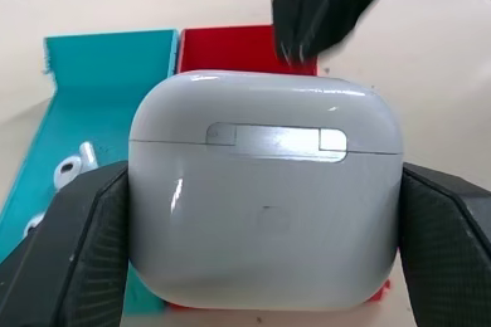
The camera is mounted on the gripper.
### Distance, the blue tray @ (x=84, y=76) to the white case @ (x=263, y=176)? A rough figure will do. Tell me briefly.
~22 cm

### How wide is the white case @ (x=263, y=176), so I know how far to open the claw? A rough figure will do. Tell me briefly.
5 cm or so.

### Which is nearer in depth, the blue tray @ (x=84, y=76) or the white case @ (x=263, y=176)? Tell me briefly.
The white case, I think.

